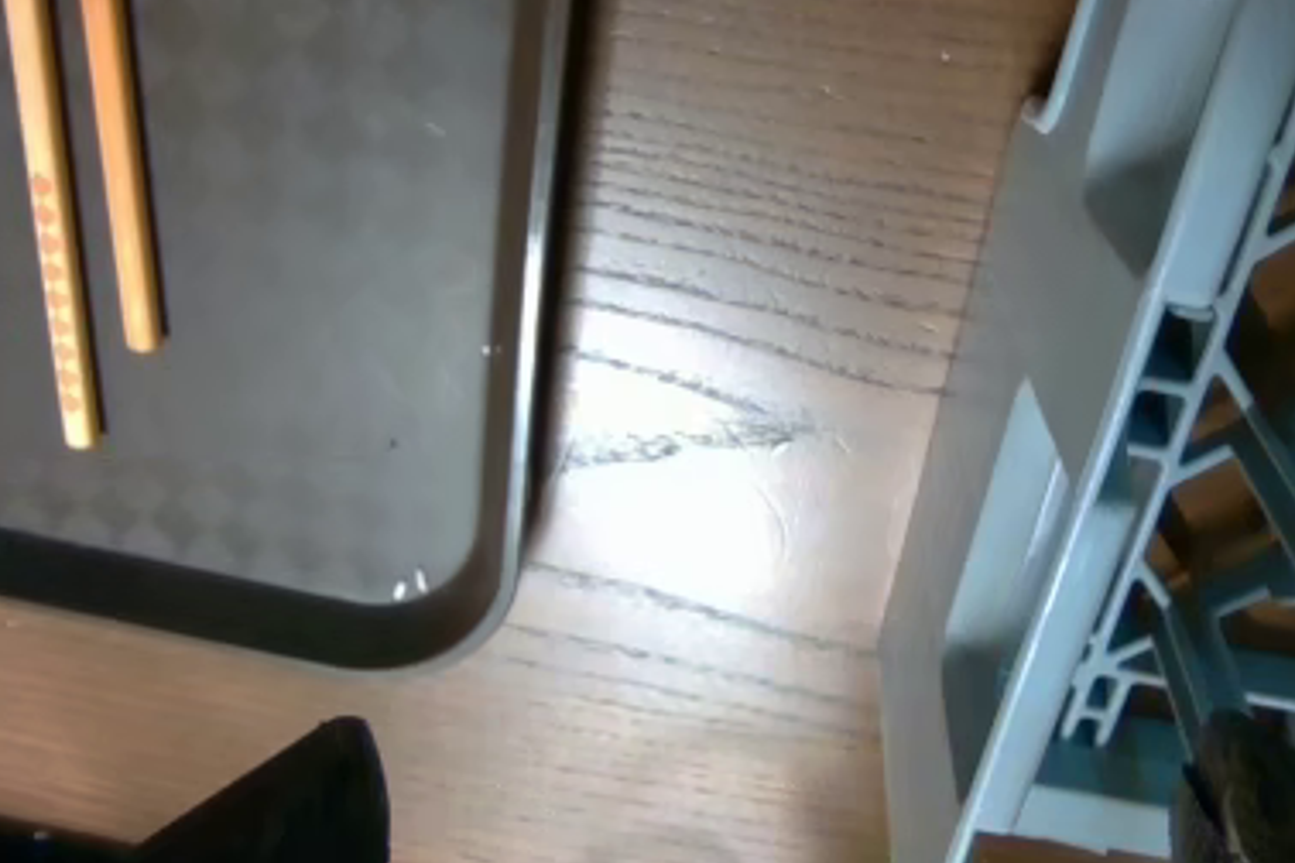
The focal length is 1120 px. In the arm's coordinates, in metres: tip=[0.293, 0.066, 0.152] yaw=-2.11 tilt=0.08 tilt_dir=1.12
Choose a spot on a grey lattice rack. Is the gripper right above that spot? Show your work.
Grey lattice rack: pixel (1053, 683)
Going straight down, the gripper lands at: (830, 247)
Gap right in the image: about 0.038 m
Gap up in the image: about -0.037 m
Image right, in the arm's axes = (cos(yaw), sin(yaw)) = (cos(-2.11), sin(-2.11)) = (-0.513, -0.858)
Image up, in the arm's axes = (-sin(yaw), cos(yaw)) = (0.858, -0.513)
Move = gap right * image right + gap up * image up = 0.038 * (-0.513, -0.858) + (-0.037) * (0.858, -0.513) = (-0.051, -0.014) m
Goal = tip + move = (0.293, 0.066) + (-0.051, -0.014) = (0.242, 0.052) m
Length of the move = sqrt((-0.051)^2 + (-0.014)^2) = 0.053 m
Lined up (within 0.02 m)? 0.053 >= 0.02, so no
